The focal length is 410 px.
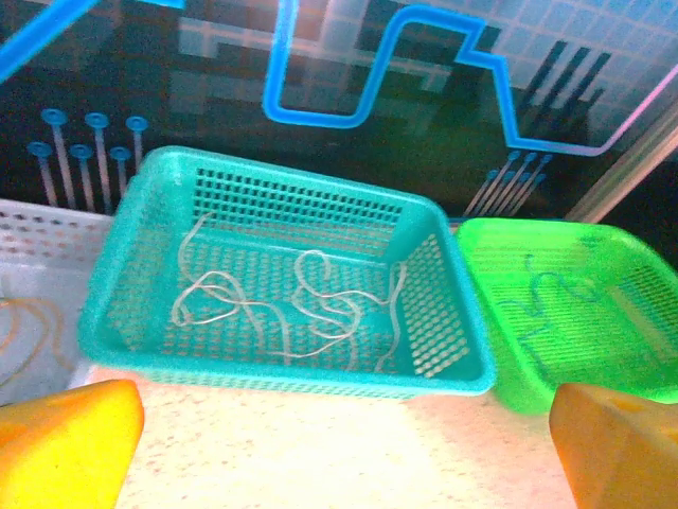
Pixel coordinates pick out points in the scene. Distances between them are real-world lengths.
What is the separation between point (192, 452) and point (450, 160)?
502 mm

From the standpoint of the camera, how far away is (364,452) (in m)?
0.40

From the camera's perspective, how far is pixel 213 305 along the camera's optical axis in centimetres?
45.0

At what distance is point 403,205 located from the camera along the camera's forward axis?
0.52 meters

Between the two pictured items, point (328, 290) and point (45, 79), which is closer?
point (45, 79)

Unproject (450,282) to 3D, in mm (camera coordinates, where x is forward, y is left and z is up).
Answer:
(456, -124, -32)

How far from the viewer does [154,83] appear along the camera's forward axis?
404 millimetres

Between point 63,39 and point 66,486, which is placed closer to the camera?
point 66,486

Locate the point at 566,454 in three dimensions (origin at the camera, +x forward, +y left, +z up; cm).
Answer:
(8.8, -4.9, -4.3)

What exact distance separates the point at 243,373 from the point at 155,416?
12.4 centimetres

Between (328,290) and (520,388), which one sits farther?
(328,290)

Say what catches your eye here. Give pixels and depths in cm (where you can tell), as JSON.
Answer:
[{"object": "yellowish cable", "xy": [15, 320]}, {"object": "teal basket", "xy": [466, 371], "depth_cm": 39.3}]

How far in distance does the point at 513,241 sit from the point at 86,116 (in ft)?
1.78

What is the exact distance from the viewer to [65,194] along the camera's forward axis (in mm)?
466

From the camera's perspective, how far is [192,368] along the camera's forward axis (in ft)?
0.97

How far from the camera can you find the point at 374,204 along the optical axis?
1.702 feet

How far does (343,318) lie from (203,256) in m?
0.18

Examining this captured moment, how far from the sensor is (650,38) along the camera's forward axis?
0.55 meters
